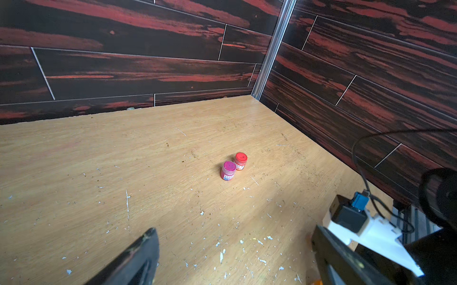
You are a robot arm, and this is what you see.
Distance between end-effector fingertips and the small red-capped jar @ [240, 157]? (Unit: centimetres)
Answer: 31.9cm in a straight line.
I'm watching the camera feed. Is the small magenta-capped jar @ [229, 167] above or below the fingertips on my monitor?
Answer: The small magenta-capped jar @ [229, 167] appears above the fingertips in the picture.
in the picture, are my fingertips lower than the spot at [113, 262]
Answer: No.
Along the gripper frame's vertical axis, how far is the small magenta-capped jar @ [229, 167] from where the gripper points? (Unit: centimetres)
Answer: The gripper should go 12.7cm down.
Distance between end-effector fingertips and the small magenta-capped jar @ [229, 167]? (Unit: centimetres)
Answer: 27.9cm in a straight line.
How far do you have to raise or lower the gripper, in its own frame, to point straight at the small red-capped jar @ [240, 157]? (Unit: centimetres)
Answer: Go 12.8cm down.
